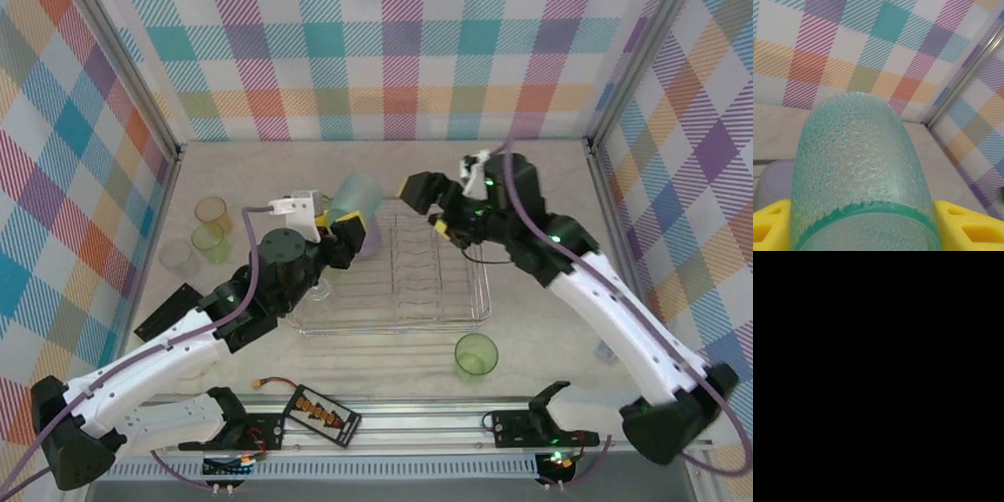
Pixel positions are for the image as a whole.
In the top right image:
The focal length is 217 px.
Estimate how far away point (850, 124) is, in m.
0.092
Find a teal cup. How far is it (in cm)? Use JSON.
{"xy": [864, 182], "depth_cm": 7.0}
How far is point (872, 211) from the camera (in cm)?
6.5
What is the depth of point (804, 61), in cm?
55.9
